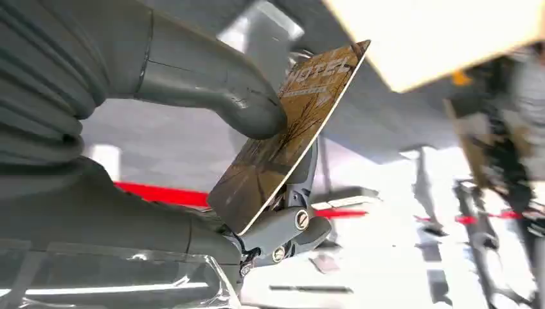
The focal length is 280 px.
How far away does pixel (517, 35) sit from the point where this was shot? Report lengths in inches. That's 15.6 in.
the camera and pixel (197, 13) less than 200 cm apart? yes
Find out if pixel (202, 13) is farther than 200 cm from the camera no
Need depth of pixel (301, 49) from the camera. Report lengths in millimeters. Its depth is about 1508 mm.
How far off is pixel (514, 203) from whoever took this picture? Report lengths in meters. It's roughly 1.371 m from the lens.
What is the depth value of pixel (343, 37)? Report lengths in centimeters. 144.0 cm.
